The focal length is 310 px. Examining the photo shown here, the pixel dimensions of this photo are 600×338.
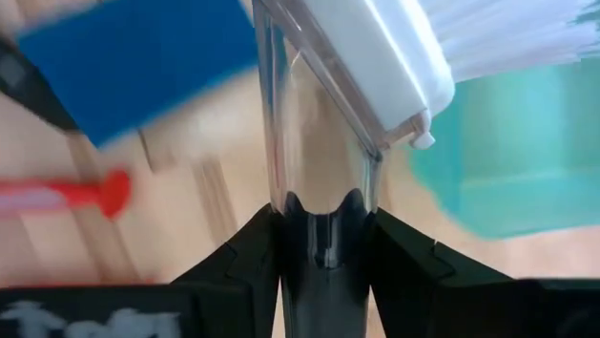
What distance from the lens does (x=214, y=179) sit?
0.202 m

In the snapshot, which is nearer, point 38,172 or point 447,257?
point 447,257

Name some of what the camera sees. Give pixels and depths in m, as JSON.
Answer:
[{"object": "brush", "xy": [361, 54], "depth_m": 0.073}]

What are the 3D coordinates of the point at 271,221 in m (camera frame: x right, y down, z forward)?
(-0.008, 0.015, 0.089)

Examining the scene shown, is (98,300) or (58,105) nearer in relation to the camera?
(98,300)

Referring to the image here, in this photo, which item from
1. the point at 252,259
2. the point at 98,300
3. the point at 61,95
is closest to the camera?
the point at 98,300

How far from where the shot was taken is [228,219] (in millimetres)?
207

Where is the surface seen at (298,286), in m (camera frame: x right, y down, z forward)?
(-0.001, 0.033, 0.087)

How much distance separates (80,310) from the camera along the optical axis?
3.5cm

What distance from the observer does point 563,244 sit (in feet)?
0.714

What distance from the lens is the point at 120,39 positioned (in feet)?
0.539

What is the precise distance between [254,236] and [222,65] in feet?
0.421

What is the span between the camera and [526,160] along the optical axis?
20.9cm

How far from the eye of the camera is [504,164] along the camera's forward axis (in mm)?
208

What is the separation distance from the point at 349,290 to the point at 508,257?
182 mm

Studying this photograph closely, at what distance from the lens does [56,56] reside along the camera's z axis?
0.162 m

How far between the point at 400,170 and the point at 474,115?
2.32 inches

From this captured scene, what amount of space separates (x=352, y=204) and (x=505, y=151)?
0.574 feet
